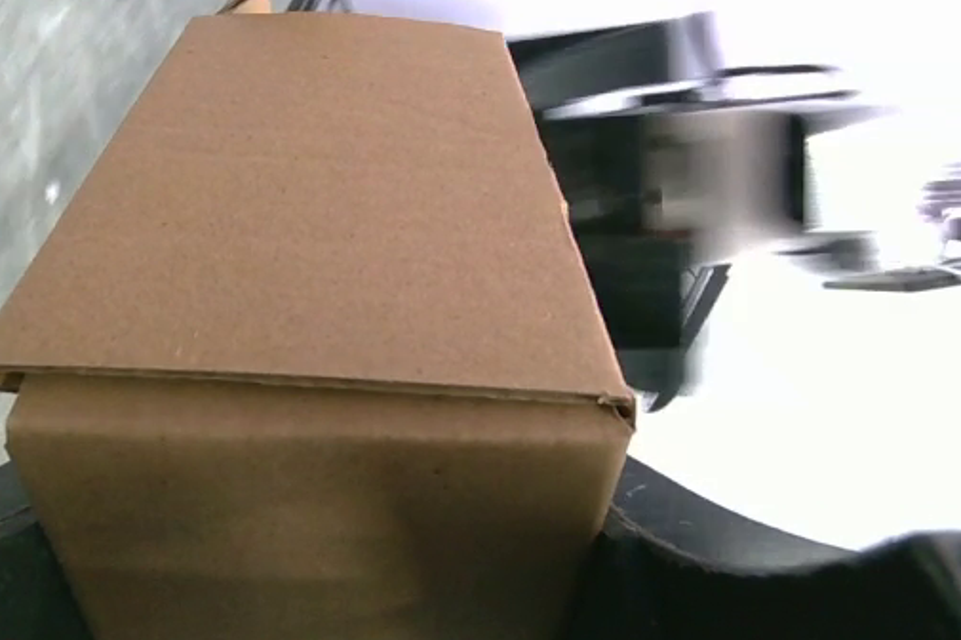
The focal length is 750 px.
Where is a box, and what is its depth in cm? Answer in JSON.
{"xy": [320, 423], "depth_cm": 6.6}
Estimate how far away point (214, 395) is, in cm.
6.8
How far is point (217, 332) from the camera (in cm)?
7.1
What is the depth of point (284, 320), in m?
0.073
